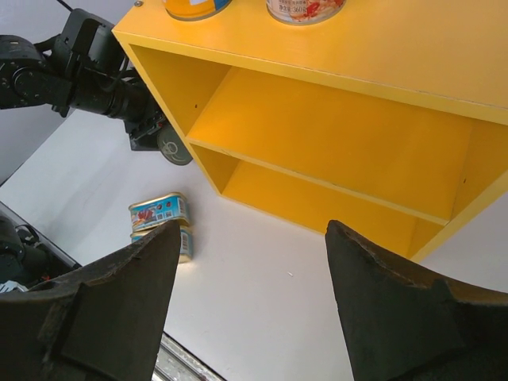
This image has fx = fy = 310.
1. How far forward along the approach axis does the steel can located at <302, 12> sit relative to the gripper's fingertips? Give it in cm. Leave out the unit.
16.1
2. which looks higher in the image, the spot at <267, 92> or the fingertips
the spot at <267, 92>
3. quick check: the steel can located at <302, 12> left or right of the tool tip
right
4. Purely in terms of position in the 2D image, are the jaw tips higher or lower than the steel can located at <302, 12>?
lower
